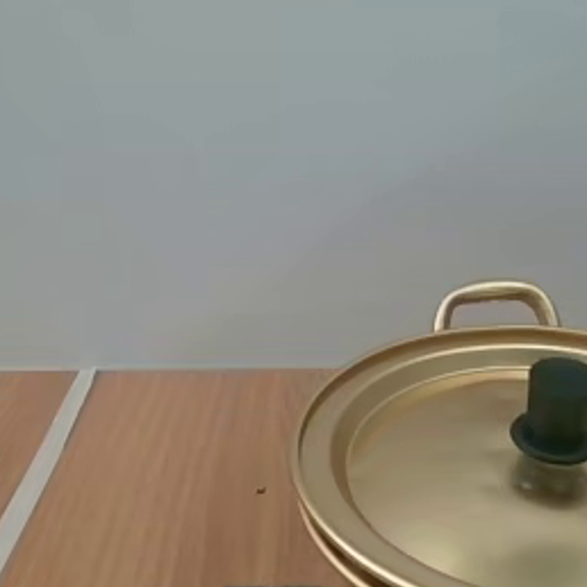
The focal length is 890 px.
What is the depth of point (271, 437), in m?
0.429
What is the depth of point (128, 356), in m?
0.486
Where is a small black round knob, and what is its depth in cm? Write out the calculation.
Pixel: (551, 431)
Edges: (546, 460), (579, 361)
Apparent size = √((579 − 546)² + (460 − 361)²) = 104 px
Physical size ≈ 3.2 cm
Distance = focal length × physical size / apparent size = 890 × 3.2 / 104 = 27.4 cm
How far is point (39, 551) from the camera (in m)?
0.357
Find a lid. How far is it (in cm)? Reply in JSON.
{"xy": [456, 465], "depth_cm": 27.6}
